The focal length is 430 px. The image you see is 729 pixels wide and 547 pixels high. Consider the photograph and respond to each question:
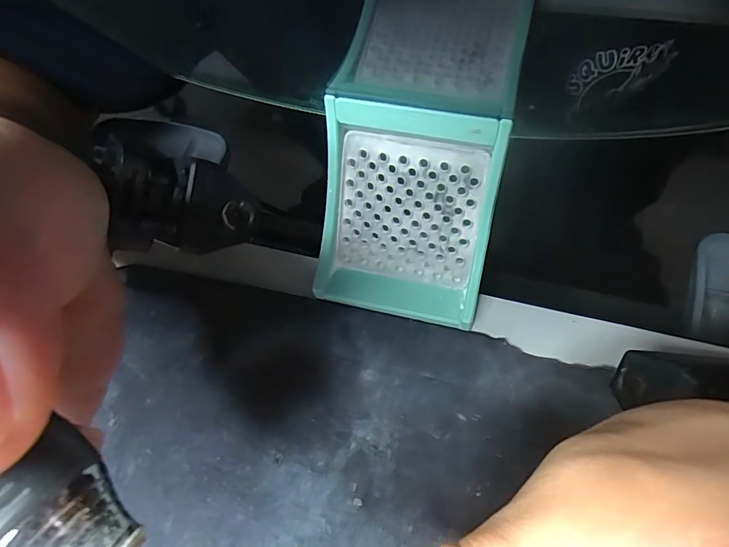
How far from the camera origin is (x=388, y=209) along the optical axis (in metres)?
0.196

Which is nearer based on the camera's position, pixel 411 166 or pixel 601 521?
pixel 601 521

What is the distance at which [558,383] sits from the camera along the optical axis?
0.580 ft

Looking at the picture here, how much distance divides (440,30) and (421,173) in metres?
0.069

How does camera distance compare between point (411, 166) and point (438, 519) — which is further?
point (411, 166)

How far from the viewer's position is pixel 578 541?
6.9 centimetres

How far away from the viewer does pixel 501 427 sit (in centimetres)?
17.3

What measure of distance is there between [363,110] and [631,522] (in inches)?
6.22

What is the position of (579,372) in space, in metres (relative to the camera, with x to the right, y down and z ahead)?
(0.091, 0.042, 0.177)

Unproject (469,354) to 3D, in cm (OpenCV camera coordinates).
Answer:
(4.7, 3.6, 18.8)

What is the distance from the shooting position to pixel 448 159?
181mm

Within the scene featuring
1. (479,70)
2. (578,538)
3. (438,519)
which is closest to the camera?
(578,538)

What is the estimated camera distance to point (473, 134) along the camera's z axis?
0.166 m

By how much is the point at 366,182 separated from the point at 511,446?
0.126 m

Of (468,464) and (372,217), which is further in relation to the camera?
(372,217)

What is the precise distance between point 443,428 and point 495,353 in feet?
0.129

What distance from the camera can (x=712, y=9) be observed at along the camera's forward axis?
0.575ft

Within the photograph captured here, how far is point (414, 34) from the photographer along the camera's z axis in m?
0.196

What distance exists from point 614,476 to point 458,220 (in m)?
0.130

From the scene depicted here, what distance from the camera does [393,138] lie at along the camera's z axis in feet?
0.604

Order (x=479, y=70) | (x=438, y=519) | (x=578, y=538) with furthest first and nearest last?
(x=479, y=70), (x=438, y=519), (x=578, y=538)

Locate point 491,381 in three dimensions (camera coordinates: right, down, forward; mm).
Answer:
(54, 46, 181)

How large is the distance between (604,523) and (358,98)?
159mm
